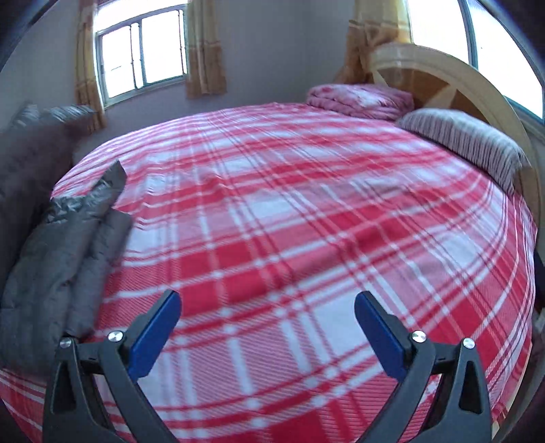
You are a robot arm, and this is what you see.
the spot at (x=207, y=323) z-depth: 14.3 cm
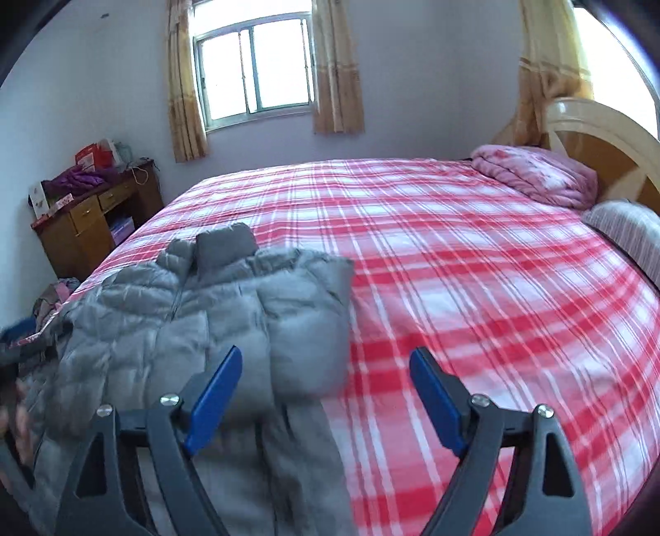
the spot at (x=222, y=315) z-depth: 28.0 cm
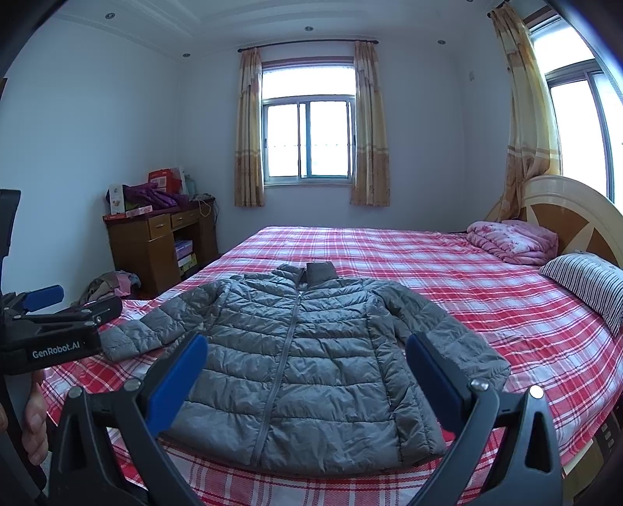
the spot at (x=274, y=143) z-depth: 234.3 cm
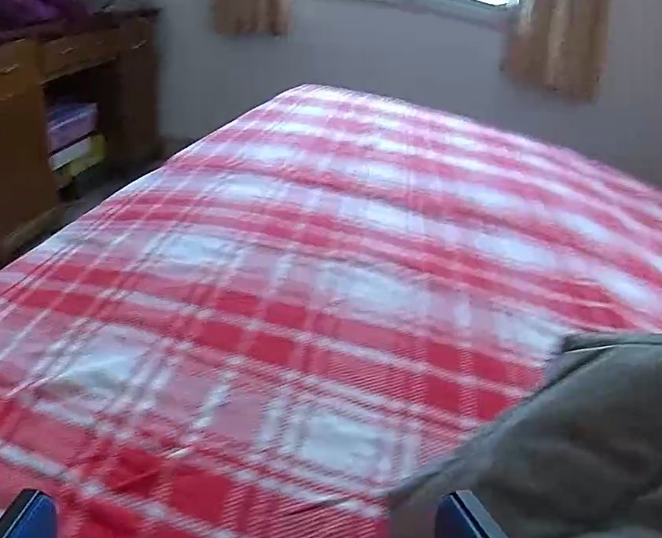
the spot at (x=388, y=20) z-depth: 183.3 cm
